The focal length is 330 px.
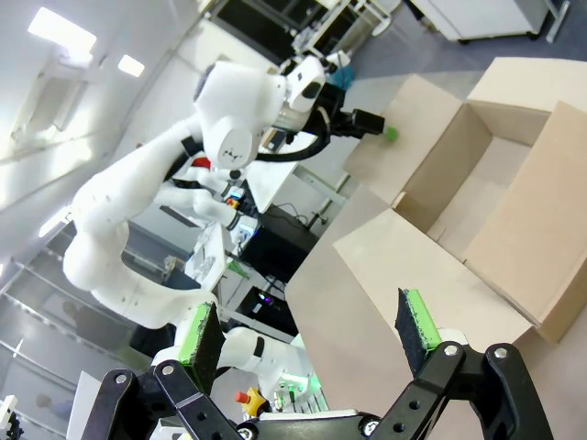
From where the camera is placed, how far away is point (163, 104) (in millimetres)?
4741

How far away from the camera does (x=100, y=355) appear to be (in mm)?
2940

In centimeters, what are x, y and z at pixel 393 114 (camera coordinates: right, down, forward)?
(20.1, -22.8, 62.2)

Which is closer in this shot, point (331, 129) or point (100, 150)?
point (331, 129)

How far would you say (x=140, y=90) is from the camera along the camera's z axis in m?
4.291

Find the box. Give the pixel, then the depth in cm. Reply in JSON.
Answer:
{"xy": [477, 183], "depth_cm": 54.9}

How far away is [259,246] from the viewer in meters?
1.908

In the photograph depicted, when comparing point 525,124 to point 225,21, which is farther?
point 225,21

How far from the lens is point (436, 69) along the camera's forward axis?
2440 mm

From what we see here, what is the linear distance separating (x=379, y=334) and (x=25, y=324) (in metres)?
3.471

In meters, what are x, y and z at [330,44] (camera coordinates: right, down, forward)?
(0.606, -3.002, 4.872)

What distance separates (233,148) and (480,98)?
0.428 m

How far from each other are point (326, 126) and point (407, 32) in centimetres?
368.0

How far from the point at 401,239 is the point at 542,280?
0.795 ft

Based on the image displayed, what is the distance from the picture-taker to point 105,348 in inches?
120.46

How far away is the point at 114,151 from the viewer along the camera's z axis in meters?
4.700

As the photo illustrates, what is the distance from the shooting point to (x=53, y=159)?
2642 millimetres

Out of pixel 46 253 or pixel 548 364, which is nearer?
pixel 548 364
